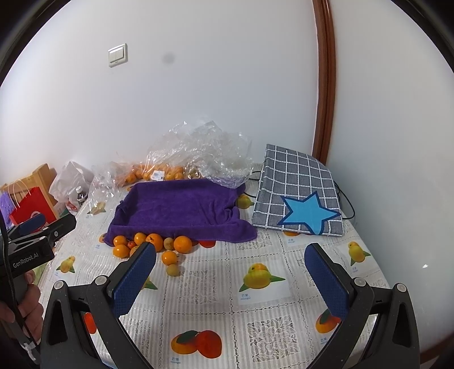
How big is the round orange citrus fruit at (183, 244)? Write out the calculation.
True span ≈ 4.1 cm
Edges: (173, 244), (192, 244)
Span in the image = 192 - 173 = 19 px
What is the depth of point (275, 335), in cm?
20.9
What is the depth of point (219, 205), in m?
0.481
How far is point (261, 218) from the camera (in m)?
0.411
